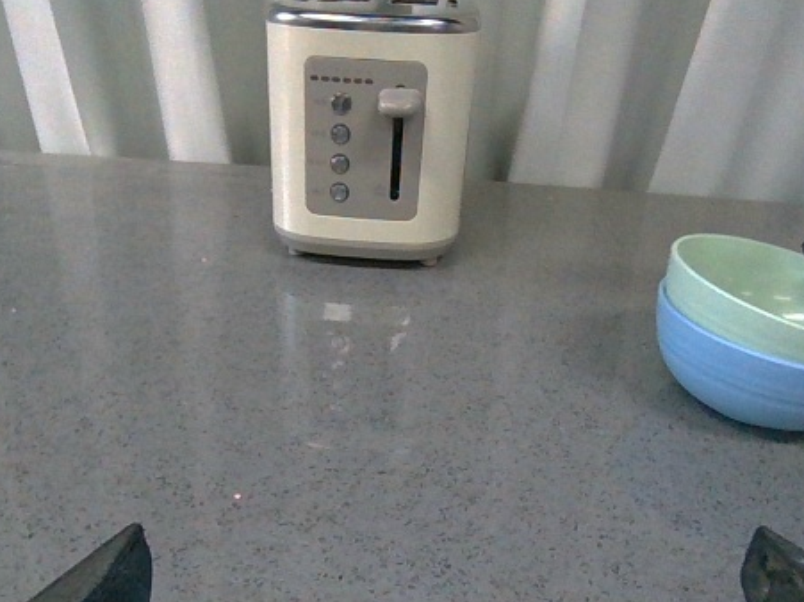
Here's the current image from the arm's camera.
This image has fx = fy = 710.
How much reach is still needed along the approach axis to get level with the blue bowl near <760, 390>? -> approximately 23.4 cm
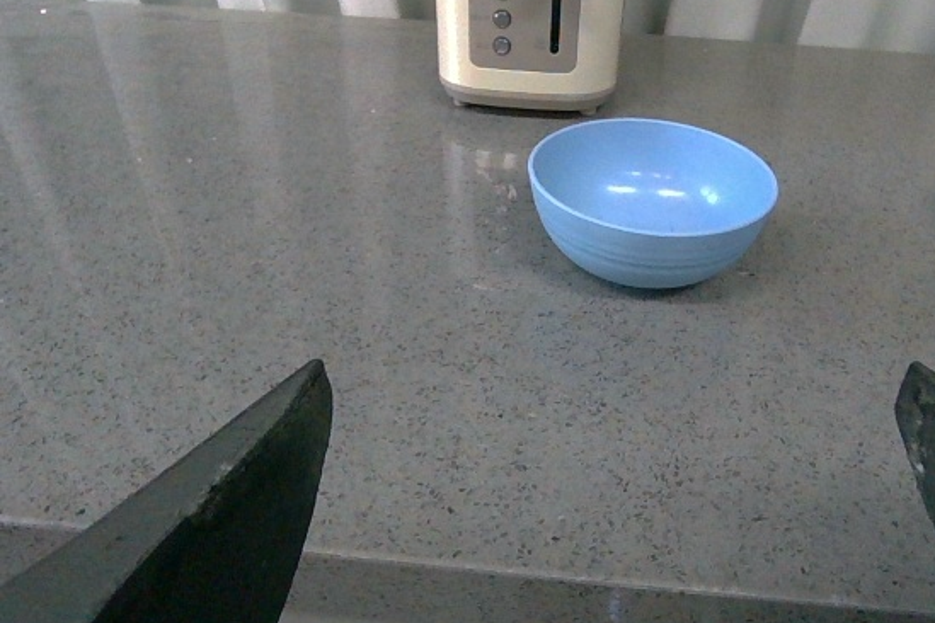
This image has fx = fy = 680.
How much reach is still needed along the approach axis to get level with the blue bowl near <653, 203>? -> approximately 31.1 cm
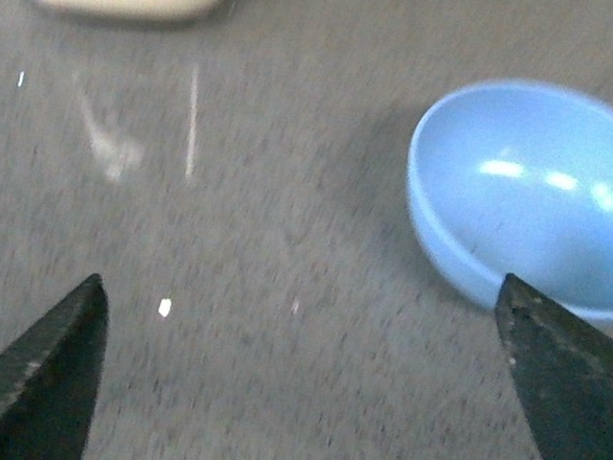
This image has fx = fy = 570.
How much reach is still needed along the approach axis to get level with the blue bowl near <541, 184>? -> approximately 19.9 cm
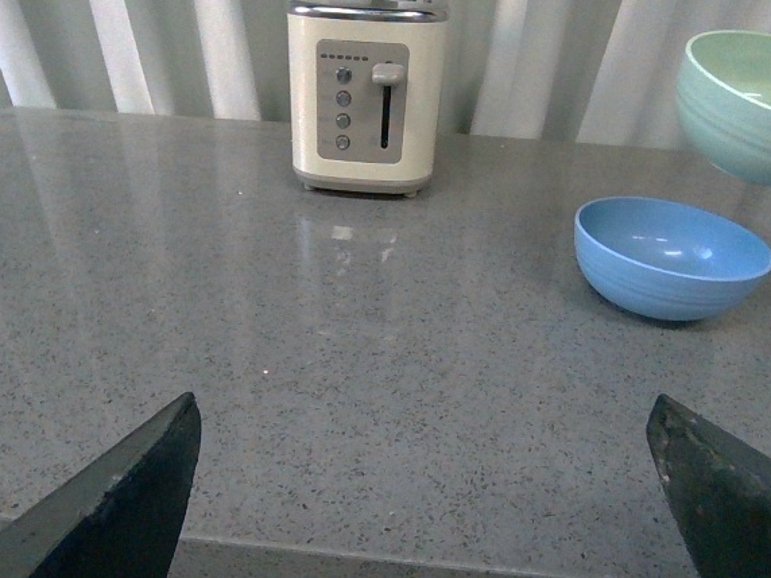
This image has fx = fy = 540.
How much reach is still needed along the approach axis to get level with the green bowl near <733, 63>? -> approximately 34.7 cm
